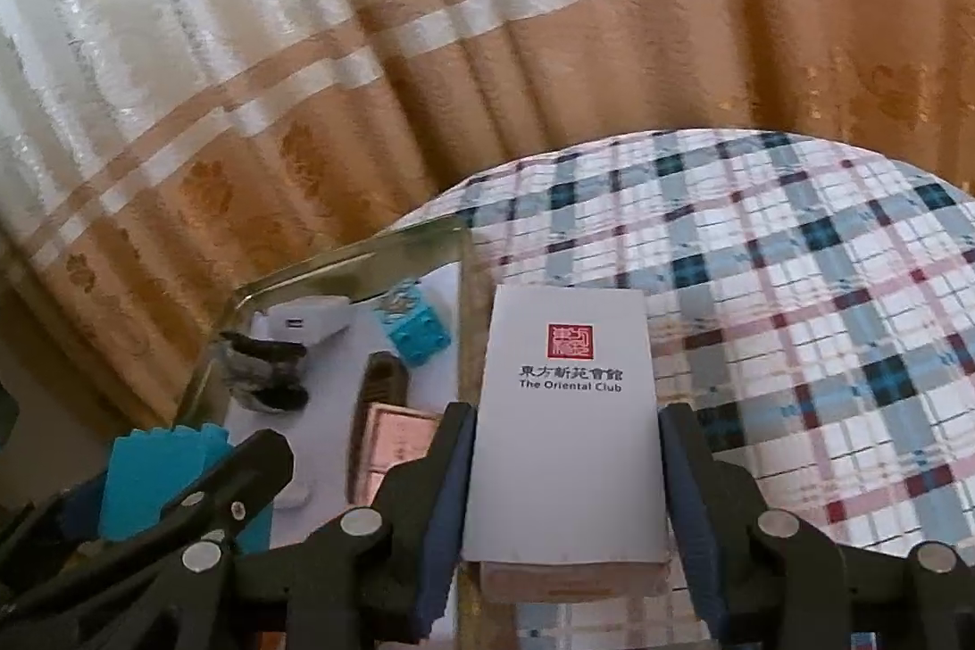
[request] If we moved the plaid cloth at (862, 336) instead of the camera, which way sideways would it need to go to be horizontally centred in the photo?
[reply] Left
[request] Quick one: the white box at (565, 517) wider than 0.06 m?
[reply] No
[request] Relative to the white box at (565, 517), is the plaid cloth at (862, 336) on the left or the right in the image?
[reply] Right
[request] Look at the white box at (565, 517). Is the blue block at (412, 323) closer to the camera than that, or farther?
[reply] Farther
[request] To end up at the blue block at (412, 323), should the plaid cloth at (862, 336) be nudged left or right?
[reply] Left
[request] Which way, closer to the camera or farther from it, must the white box at (565, 517) be carried to arrive at the plaid cloth at (862, 336)?
[reply] Farther
